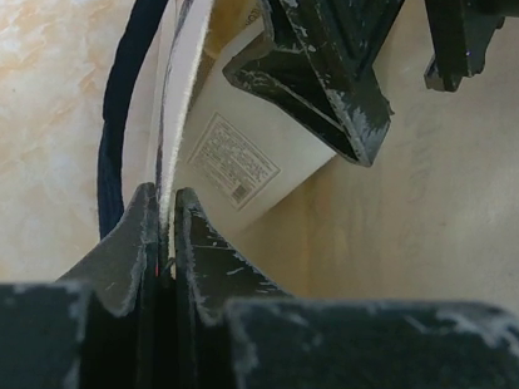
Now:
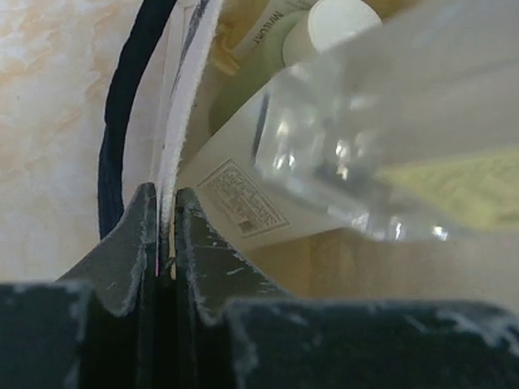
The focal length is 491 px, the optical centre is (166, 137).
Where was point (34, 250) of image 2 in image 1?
[29, 238]
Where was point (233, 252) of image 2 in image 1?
on the gripper
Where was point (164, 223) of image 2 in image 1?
on the gripper
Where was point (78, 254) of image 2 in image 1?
[72, 242]
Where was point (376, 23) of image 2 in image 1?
out of view
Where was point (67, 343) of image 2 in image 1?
on the gripper
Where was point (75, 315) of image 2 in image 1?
on the gripper
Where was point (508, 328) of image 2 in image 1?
on the gripper
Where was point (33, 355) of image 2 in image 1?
on the gripper
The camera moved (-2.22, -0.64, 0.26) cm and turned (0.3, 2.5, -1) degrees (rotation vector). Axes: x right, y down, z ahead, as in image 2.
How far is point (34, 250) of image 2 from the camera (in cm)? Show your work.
In image 1: (29, 238)
Lens distortion: small
With the camera's turn undone = (29, 238) rotated by (-0.3, -2.5, 1) degrees = (4, 239)
Disparity in x = 4 - 34 = -30 px
Pixels from centre = 4 - 166 = -162 px
Depth = (focal length * move right - pixels from centre * move ahead) / disparity = (491 * (-2.22) - (-162) * 0.26) / (-30) = (-1090.02 - (-42.12)) / (-30) = -1047.9 / (-30) = 34.9 cm
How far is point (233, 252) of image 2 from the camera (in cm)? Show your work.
In image 1: it moves with the camera, so can't triangulate
Depth: about 9.4 cm
